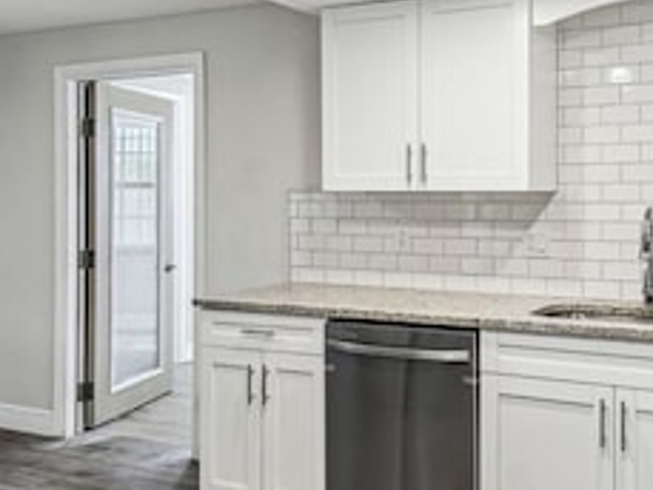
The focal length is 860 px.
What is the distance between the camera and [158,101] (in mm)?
5880

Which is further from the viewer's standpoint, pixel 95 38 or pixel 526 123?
pixel 95 38

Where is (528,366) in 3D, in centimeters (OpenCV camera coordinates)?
(70, 41, 290)

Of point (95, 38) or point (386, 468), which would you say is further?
point (95, 38)

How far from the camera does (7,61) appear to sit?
5.38 m

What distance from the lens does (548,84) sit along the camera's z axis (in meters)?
3.38

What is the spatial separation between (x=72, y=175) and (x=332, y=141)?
199cm

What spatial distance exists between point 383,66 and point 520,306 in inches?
45.9

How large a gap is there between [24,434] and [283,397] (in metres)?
2.40

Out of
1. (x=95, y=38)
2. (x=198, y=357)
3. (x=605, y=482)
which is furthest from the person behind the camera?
(x=95, y=38)

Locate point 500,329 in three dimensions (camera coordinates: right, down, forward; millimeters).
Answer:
(609, 288, 2946)

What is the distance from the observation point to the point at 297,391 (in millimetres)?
3462

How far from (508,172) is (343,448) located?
1.23m

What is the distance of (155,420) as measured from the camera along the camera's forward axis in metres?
5.53

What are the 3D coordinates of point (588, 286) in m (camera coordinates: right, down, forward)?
(1.07, 0.17, 3.40)

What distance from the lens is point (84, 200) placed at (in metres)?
5.22

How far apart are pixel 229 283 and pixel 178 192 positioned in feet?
10.4

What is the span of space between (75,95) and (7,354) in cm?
158

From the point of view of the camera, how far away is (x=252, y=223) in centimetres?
443

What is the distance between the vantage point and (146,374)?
587cm

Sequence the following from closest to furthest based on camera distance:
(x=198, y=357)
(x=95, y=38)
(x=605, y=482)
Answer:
(x=605, y=482) → (x=198, y=357) → (x=95, y=38)

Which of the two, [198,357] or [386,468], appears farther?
[198,357]

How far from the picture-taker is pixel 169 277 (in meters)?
6.14
